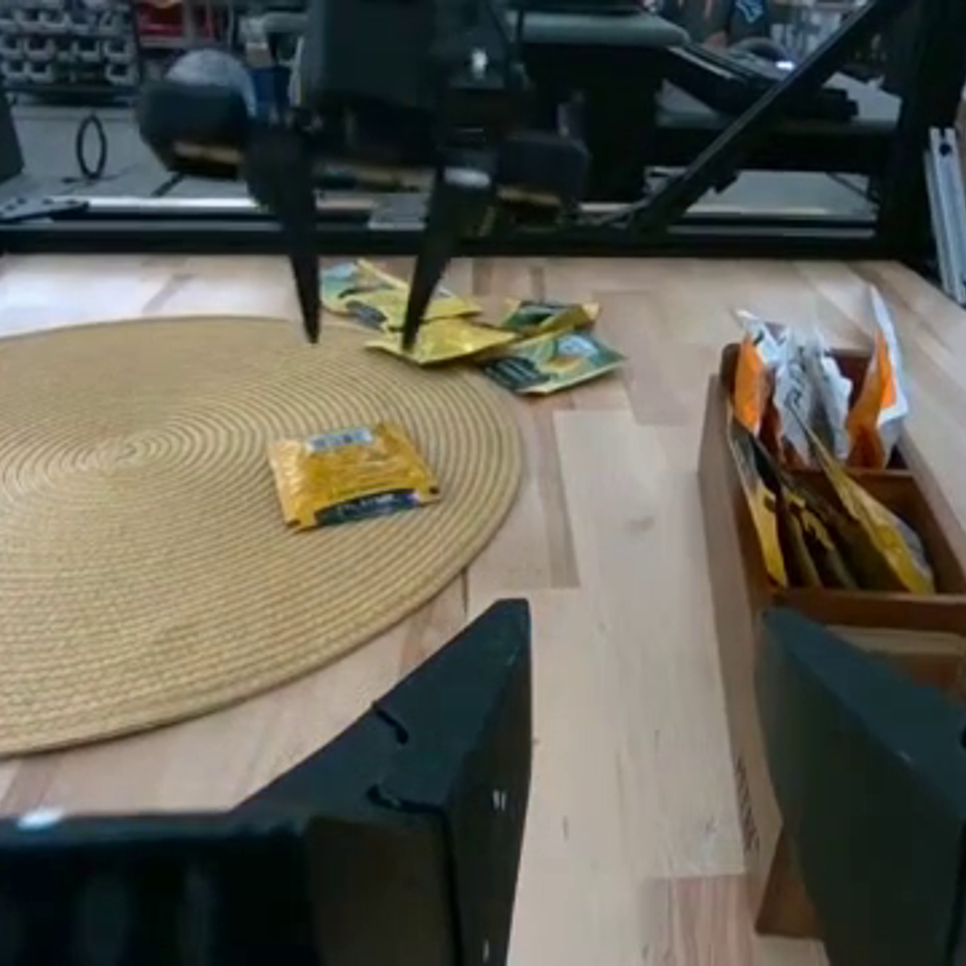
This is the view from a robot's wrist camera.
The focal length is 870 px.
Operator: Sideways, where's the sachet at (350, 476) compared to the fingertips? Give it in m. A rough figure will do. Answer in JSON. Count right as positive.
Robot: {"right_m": -0.09}
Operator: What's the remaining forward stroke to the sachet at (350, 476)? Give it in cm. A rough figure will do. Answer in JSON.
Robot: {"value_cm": 21}
